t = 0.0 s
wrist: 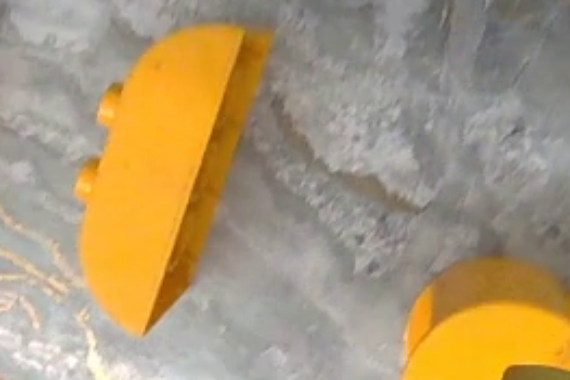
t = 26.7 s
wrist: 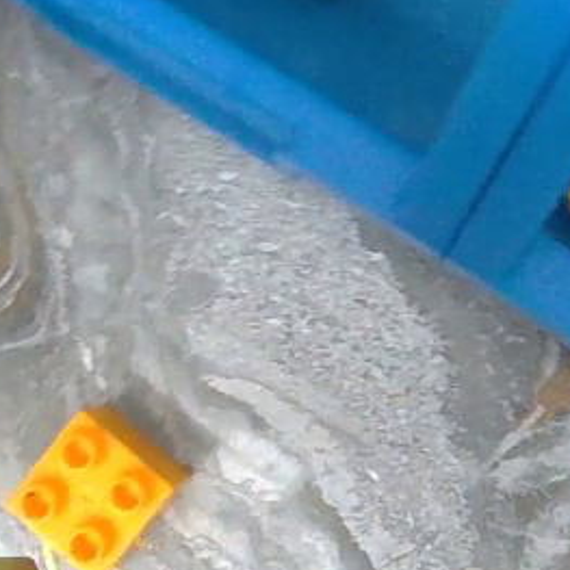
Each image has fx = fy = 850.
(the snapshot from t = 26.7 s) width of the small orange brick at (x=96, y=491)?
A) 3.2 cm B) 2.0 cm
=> A
